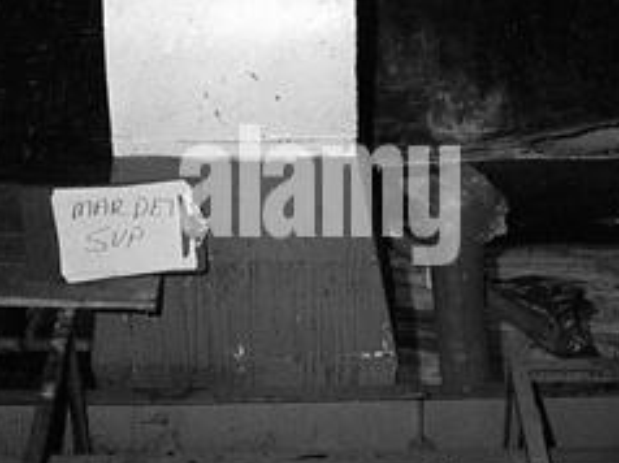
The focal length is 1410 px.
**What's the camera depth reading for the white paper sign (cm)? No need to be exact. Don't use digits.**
two hundred sixty-one centimetres

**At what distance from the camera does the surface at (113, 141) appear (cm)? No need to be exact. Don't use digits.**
two hundred sixty-seven centimetres

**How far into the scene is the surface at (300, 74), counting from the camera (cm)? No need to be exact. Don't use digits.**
two hundred fifty-eight centimetres

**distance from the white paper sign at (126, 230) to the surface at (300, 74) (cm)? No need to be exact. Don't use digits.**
forty-three centimetres

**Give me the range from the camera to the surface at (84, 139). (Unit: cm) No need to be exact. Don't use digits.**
two hundred seventy centimetres

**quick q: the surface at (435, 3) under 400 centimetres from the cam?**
yes

